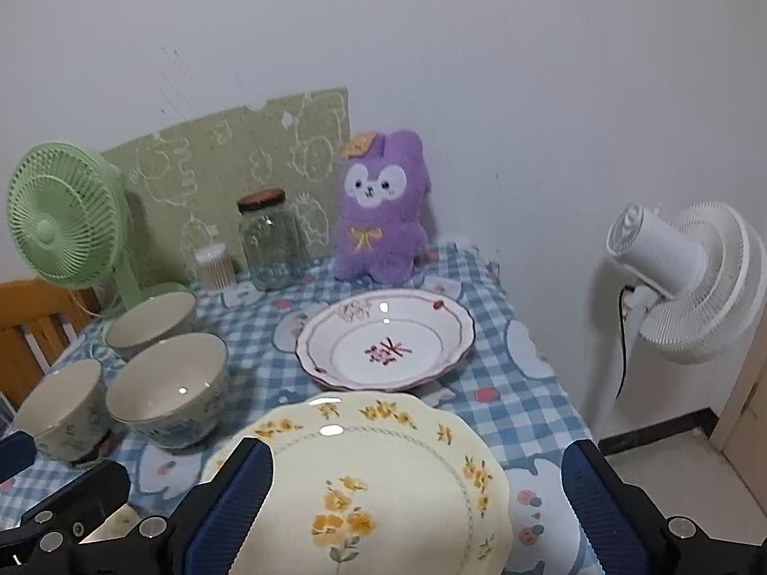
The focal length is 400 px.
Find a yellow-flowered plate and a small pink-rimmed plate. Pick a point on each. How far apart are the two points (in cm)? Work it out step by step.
Yellow-flowered plate: pixel (378, 540), depth ≈ 23.3 cm
Small pink-rimmed plate: pixel (399, 338), depth ≈ 43.1 cm
Gap across the image ≈ 12.9 cm
Depth gap = 43.1 − 23.3 = 19.8 cm
Straight-line distance = √(gap across the image² + depth gap²) = √(12.9² + 19.8²) = 23.6 cm
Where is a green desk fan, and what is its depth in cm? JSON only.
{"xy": [86, 209], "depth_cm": 34.1}
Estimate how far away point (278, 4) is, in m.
0.417
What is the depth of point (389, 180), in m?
0.514
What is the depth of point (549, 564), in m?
0.212
